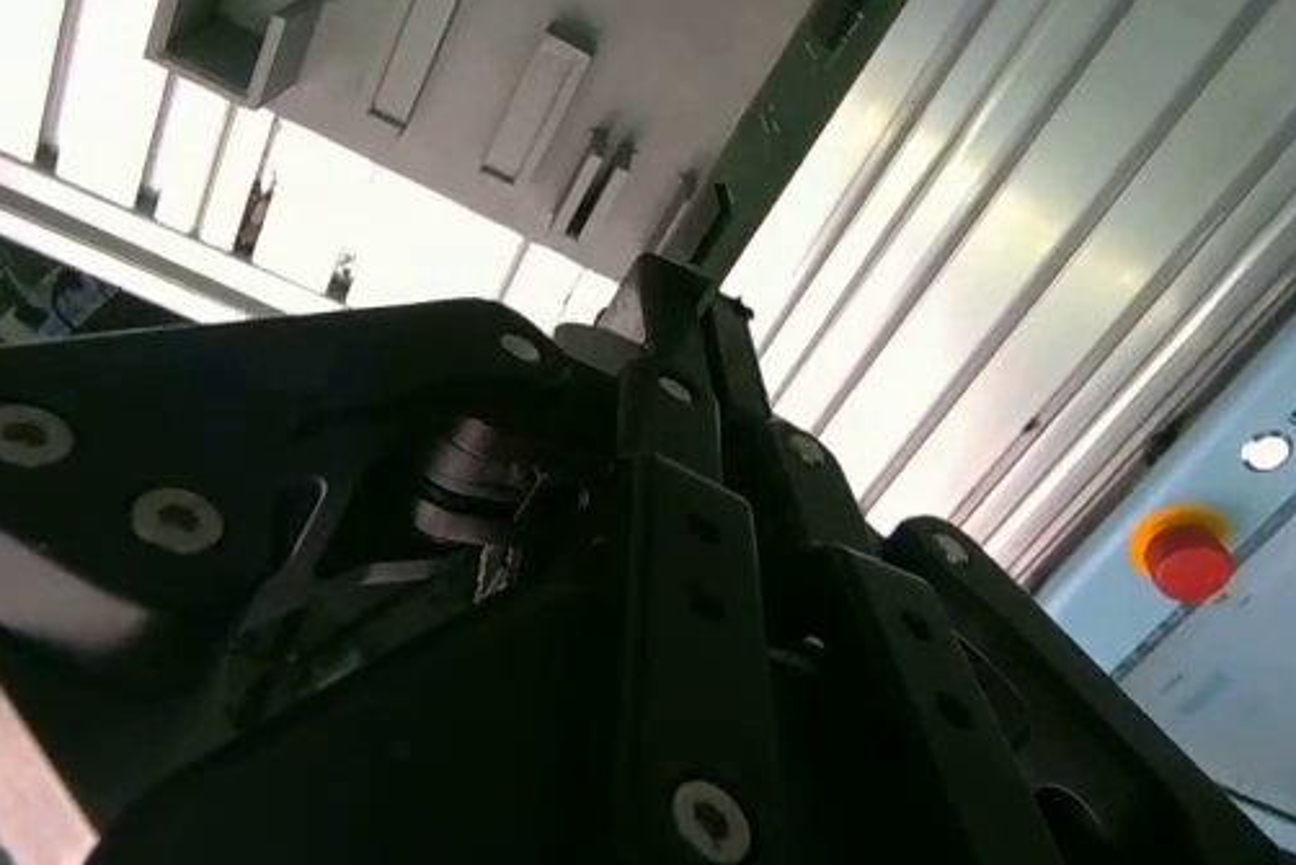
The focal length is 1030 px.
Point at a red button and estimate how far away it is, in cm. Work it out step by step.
Location: (1188, 564)
Edge pixels: (1167, 530), (1210, 595)
Size in pixels = sqrt((1210 - 1167)^2 + (595 - 530)^2) = 78 px
Physical size ≈ 2.9 cm
Distance from the camera = focal length * physical size / size in pixels = 1030 * 2.9 / 78 = 38.3 cm
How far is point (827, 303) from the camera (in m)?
0.398
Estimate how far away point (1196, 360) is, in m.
0.398
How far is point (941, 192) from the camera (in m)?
0.371
